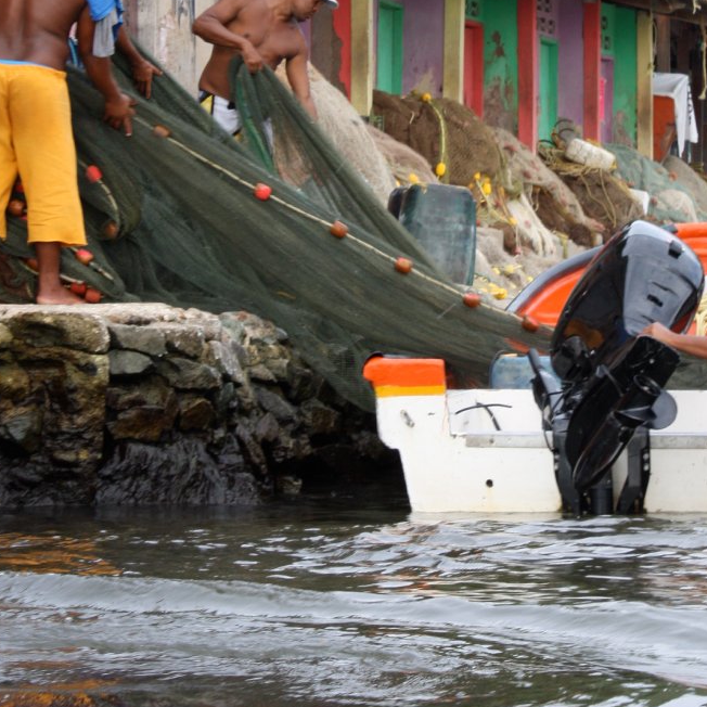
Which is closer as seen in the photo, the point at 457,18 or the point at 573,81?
the point at 457,18

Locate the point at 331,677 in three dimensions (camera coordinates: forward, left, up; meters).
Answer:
(8.38, 0.06, -0.83)

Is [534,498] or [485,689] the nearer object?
[485,689]

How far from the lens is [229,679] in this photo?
8.27 meters

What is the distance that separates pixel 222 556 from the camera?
12.1m

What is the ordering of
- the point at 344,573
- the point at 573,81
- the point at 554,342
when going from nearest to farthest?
the point at 344,573
the point at 554,342
the point at 573,81

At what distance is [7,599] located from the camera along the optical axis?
1002 cm

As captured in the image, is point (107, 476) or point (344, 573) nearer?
point (344, 573)

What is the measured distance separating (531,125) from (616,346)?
29.2 m

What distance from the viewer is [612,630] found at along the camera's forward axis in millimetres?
9618

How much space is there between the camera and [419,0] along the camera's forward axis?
129ft

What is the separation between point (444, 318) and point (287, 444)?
134 centimetres

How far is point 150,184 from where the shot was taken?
627 inches

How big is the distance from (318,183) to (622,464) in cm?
348

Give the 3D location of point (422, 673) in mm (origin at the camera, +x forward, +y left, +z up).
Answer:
(8499, -180, -837)

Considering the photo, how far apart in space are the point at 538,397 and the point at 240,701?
6239 millimetres

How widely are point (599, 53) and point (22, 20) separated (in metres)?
33.5

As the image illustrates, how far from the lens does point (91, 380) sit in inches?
566

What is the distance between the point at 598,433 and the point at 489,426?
104 cm

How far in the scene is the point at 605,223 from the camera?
39437 mm

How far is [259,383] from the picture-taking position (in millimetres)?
15896

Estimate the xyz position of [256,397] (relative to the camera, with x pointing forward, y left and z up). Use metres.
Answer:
(15.85, 0.47, -0.21)

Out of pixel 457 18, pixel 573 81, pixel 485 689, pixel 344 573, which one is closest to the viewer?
pixel 485 689
